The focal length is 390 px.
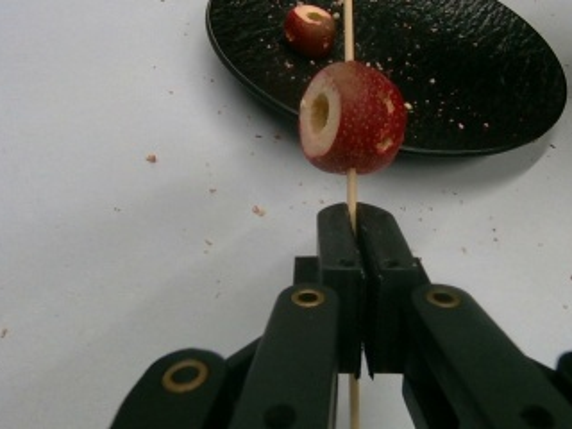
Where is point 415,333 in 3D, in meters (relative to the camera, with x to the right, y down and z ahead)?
(0.023, 0.021, 0.066)

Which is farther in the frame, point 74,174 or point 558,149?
point 558,149

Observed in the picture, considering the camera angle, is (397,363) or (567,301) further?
(567,301)

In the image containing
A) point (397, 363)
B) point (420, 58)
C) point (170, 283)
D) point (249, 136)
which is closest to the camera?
point (397, 363)

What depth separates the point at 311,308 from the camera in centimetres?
6.9

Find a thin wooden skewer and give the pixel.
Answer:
(351, 190)

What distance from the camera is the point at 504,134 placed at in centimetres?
17.9

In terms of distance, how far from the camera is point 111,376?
4.83 inches

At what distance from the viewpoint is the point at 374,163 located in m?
0.085

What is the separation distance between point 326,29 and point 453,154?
0.335 feet

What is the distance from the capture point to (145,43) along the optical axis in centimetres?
22.7

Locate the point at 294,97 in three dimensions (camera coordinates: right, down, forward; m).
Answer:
(0.004, -0.055, 0.181)

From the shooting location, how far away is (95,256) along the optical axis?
14.6 cm

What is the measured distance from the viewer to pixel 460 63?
0.232m

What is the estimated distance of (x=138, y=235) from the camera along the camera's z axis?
15.3 cm

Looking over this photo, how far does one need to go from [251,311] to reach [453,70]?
0.617 feet

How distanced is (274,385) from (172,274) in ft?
0.328
